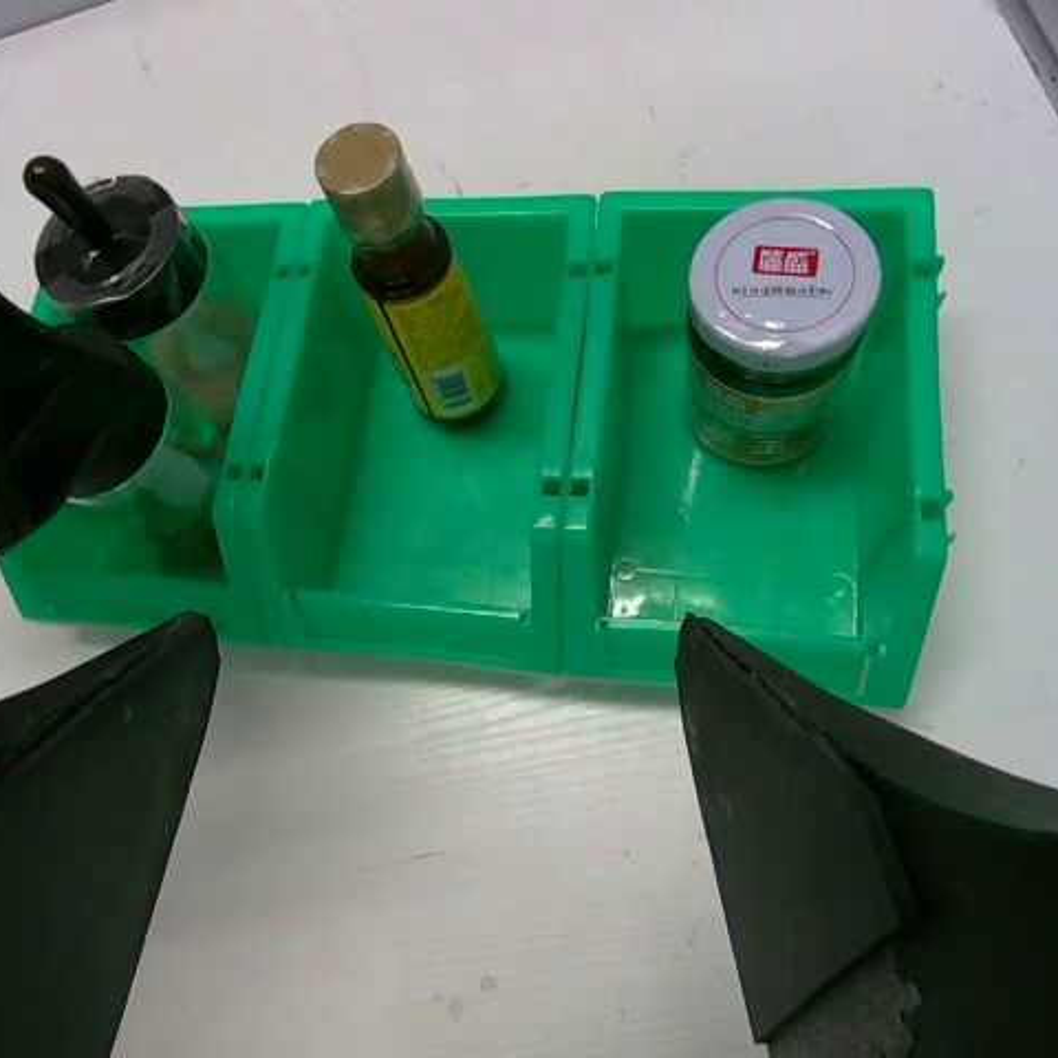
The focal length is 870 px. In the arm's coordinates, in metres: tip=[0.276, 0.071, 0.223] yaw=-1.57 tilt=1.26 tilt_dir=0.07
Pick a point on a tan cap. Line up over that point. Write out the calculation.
Tan cap: at (364, 177)
Spot straight below the gripper: (583, 767)
Gap right in the image ≈ -0.042 m
Gap up in the image ≈ 0.157 m
Image right, in the arm's axes = (cos(yaw), sin(yaw)) = (cos(-1.57), sin(-1.57)) = (0.001, -1.000)
Image up, in the arm's axes = (-sin(yaw), cos(yaw)) = (1.000, 0.001)
Move = gap right × image right + gap up × image up = -0.042 × (0.001, -1.000) + 0.157 × (1.000, 0.001) = (0.157, 0.042) m
Goal = tip + move = (0.276, 0.071) + (0.157, 0.042) = (0.433, 0.113) m
Length of the move = √(0.157² + 0.042²) = 0.163 m
Lined up to begin with (within 0.02 m)? 0.163 ≥ 0.02, so no
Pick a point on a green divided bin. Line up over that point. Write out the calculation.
Green divided bin: at (541, 538)
Spot straight below the gripper: (583, 767)
Gap right in the image ≈ -0.003 m
Gap up in the image ≈ 0.068 m
Image right, in the arm's axes = (cos(yaw), sin(yaw)) = (cos(-1.57), sin(-1.57)) = (0.001, -1.000)
Image up, in the arm's axes = (-sin(yaw), cos(yaw)) = (1.000, 0.001)
Move = gap right × image right + gap up × image up = -0.003 × (0.001, -1.000) + 0.068 × (1.000, 0.001) = (0.068, 0.003) m
Goal = tip + move = (0.276, 0.071) + (0.068, 0.003) = (0.344, 0.074) m
Length of the move = √(0.068² + 0.003²) = 0.068 m
Lined up to begin with (within 0.02 m)? 0.068 ≥ 0.02, so no
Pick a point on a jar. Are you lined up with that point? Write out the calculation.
Jar: at (785, 274)
Spot straight below the gripper: (583, 767)
Gap right in the image ≈ 0.084 m
Gap up in the image ≈ 0.146 m
Image right, in the arm's axes = (cos(yaw), sin(yaw)) = (cos(-1.57), sin(-1.57)) = (0.001, -1.000)
Image up, in the arm's axes = (-sin(yaw), cos(yaw)) = (1.000, 0.001)
Move = gap right × image right + gap up × image up = 0.084 × (0.001, -1.000) + 0.146 × (1.000, 0.001) = (0.146, -0.084) m
Goal = tip + move = (0.276, 0.071) + (0.146, -0.084) = (0.422, -0.013) m
Length of the move = √(0.146² + (-0.084)²) = 0.168 m
Lined up (within 0.02 m)? 0.168 ≥ 0.02, so no
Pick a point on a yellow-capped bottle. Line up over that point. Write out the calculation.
Yellow-capped bottle: at (408, 274)
Spot straight below the gripper: (583, 767)
Gap right in the image ≈ -0.041 m
Gap up in the image ≈ 0.155 m
Image right, in the arm's axes = (cos(yaw), sin(yaw)) = (cos(-1.57), sin(-1.57)) = (0.001, -1.000)
Image up, in the arm's axes = (-sin(yaw), cos(yaw)) = (1.000, 0.001)
Move = gap right × image right + gap up × image up = -0.041 × (0.001, -1.000) + 0.155 × (1.000, 0.001) = (0.155, 0.041) m
Goal = tip + move = (0.276, 0.071) + (0.155, 0.041) = (0.431, 0.112) m
Length of the move = √(0.155² + 0.041²) = 0.160 m
Lined up to begin with (within 0.02 m)? 0.160 ≥ 0.02, so no
